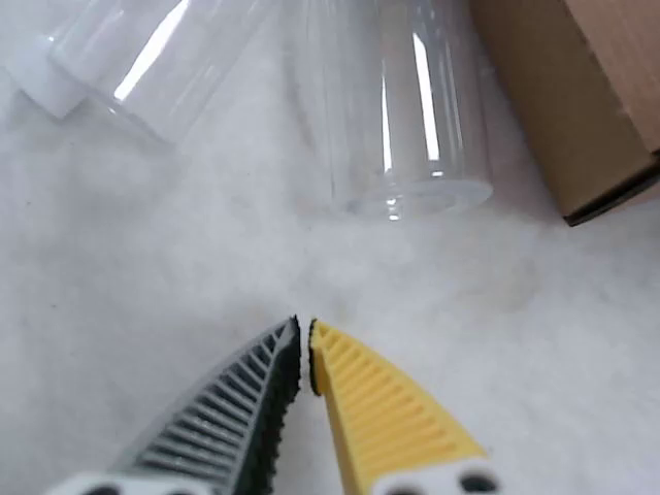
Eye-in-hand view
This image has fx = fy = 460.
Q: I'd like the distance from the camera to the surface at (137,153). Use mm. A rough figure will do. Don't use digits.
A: one hundred sixty-two millimetres
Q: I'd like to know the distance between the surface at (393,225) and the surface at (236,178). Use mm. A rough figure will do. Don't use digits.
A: fifty-five millimetres
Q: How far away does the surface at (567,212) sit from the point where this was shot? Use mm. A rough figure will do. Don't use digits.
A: one hundred thirty-four millimetres
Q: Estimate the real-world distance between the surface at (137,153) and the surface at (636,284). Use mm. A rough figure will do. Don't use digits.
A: one hundred sixty-three millimetres
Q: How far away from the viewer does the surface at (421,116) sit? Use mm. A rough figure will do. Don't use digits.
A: one hundred forty-six millimetres
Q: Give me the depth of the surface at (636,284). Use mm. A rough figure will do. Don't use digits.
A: one hundred thirty-four millimetres
